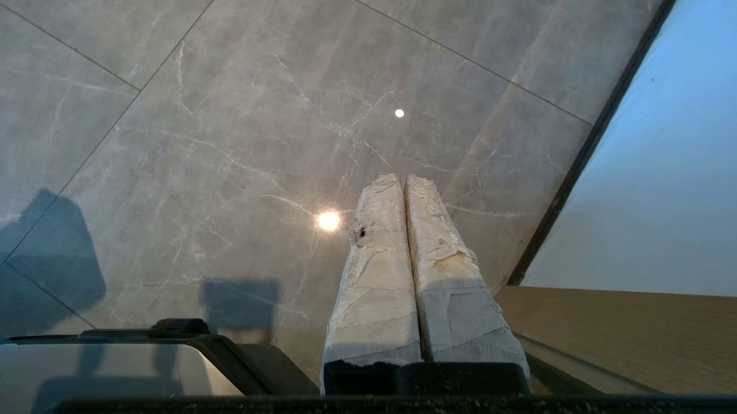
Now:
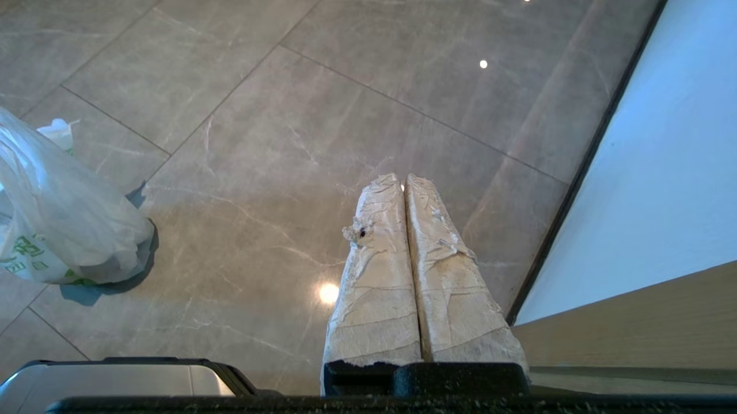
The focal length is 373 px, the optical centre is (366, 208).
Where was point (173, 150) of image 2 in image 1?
[141, 84]
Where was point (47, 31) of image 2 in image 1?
out of view
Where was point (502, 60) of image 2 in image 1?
out of view
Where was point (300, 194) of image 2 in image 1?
[290, 136]
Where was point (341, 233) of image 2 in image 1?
[337, 180]
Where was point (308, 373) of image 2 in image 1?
[304, 327]
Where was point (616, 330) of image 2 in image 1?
[664, 343]
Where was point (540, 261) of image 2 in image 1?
[553, 212]
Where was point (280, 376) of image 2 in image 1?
[276, 331]
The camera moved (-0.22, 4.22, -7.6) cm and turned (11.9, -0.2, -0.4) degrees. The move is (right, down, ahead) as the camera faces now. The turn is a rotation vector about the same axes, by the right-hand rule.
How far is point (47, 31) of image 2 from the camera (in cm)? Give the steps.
Match in image 1: out of view, so can't triangulate
Estimated depth ≈ 104.5 cm
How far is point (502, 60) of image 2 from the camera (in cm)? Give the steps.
Match in image 1: out of view, so can't triangulate
Estimated depth ≈ 94.8 cm
